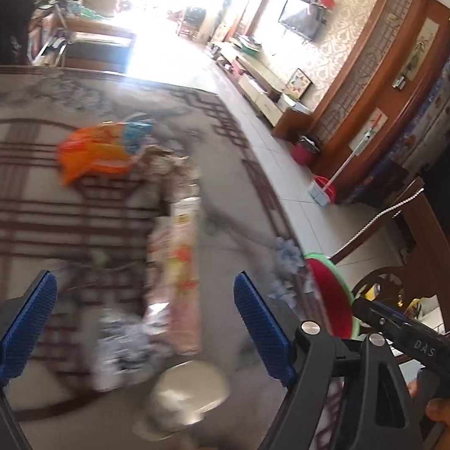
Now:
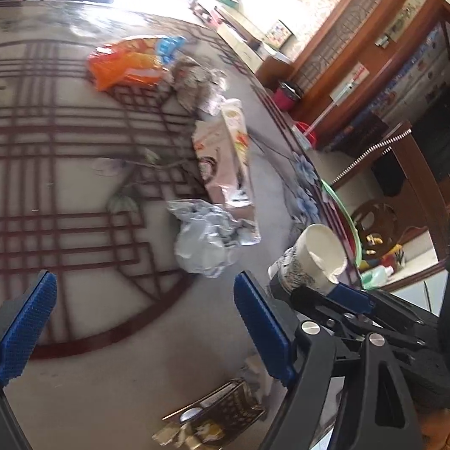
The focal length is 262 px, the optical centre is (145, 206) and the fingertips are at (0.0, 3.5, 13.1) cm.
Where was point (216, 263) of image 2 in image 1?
[111, 386]
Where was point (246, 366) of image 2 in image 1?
out of view
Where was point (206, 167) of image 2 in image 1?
[150, 274]
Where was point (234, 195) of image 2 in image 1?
[154, 318]
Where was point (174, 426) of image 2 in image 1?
out of view
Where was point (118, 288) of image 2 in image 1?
[45, 379]
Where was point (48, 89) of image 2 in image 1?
[18, 180]
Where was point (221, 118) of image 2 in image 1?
[173, 222]
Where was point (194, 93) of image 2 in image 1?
[158, 186]
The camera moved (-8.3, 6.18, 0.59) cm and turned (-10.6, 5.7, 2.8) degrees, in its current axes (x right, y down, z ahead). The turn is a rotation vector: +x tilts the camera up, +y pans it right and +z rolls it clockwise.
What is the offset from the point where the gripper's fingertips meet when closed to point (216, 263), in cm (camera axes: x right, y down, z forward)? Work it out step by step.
In image 1: (111, 386)
Lens distortion: significant, but it mostly cancels in the depth
Corrected for the turn = (111, 386) rotated by (10.6, -5.7, -2.8) degrees = (96, 326)
Shift in x = 96 - 216 = -120 px
Pixels from centre = 96 - 145 = -49 px
Depth = (focal length · move right - pixels from centre · move ahead) / shift = (262 · (-8.3) - (-49) · 0.59) / (-120) = (-2174.6 - (-28.91)) / (-120) = -2145.69 / (-120) = 17.9 cm
Right of the camera ≈ 5.0 cm
Down from the camera ≈ 4.0 cm
Offset = (right, down, depth) - fingertips = (5.0, 4.0, 17.9) - (0.0, 3.5, 13.1) = (5.0, 0.5, 4.8) cm
Would the fingertips close on that exact spot? no
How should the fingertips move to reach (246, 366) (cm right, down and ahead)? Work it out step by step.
In image 1: out of view, so can't triangulate
Depth by eye ≈ 19.7 cm
Right of the camera ≈ 9.3 cm
Down from the camera ≈ 14.8 cm
Offset = (right, down, depth) - fingertips = (9.3, 14.8, 19.7) - (0.0, 3.5, 13.1) = (9.3, 11.3, 6.6) cm
Would the fingertips close on that exact spot? no
